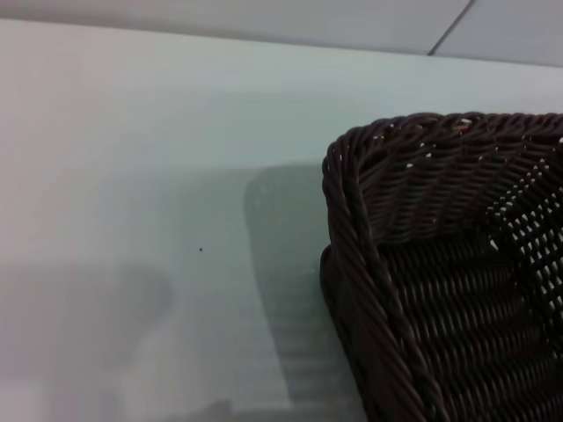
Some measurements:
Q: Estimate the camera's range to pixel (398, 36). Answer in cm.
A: roughly 46.4 cm
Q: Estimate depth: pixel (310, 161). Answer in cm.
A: roughly 37.9 cm
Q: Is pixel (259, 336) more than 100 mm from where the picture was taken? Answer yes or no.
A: yes
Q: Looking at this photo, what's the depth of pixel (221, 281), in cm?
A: roughly 31.1 cm
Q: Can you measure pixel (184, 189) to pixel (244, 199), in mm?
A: roughly 39 mm
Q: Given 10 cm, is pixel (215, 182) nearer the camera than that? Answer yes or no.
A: no
